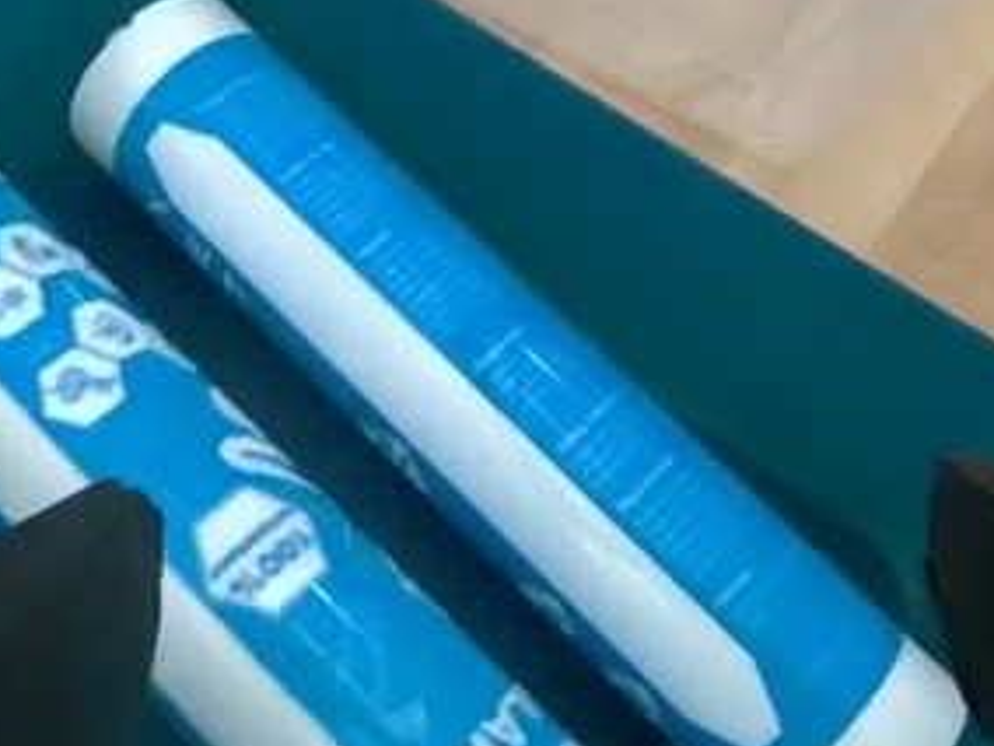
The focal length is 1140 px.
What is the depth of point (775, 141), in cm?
30.7
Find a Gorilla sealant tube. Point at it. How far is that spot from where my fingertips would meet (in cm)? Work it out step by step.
Where the fingertips would meet: at (533, 493), depth ≈ 11.0 cm
Gorilla sealant tube: at (726, 628), depth ≈ 21.0 cm
Forward = object depth - fingertip depth = 21.0 - 11.0 = 10.0 cm
Right of the fingertips ≈ 4.5 cm
Down from the fingertips ≈ 4.3 cm
Straight-line distance = √(forward² + right² + down²) = √(10.0² + 4.5² + 4.3²) = 11.8 cm
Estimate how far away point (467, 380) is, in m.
0.228
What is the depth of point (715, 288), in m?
0.252
